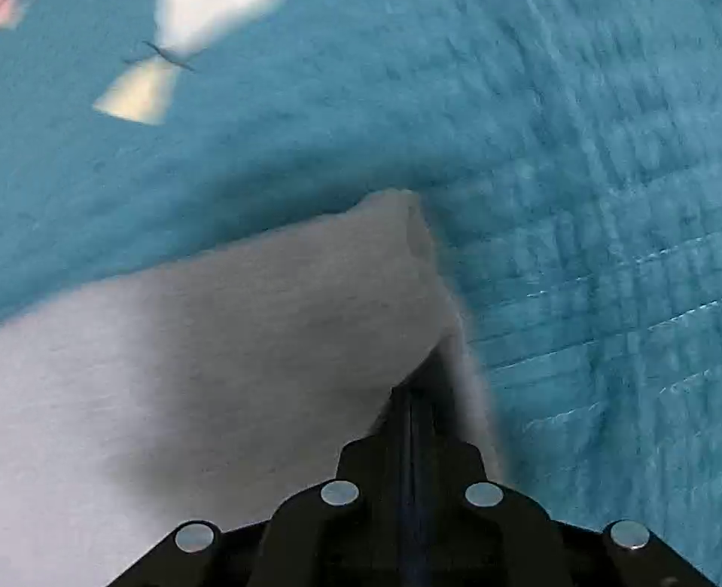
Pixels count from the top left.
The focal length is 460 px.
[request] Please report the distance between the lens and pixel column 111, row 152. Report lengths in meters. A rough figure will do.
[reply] Looks like 0.17 m.
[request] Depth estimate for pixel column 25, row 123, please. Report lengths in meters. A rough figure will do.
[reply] About 0.19 m from the camera.
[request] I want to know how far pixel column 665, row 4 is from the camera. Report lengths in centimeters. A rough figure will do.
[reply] Pixel column 665, row 4 sits about 11 cm away.
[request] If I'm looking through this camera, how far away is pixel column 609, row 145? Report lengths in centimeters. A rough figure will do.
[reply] The depth is 11 cm.
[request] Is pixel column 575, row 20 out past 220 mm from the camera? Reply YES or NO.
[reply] NO
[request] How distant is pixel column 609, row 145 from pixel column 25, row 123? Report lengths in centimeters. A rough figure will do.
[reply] About 27 cm.
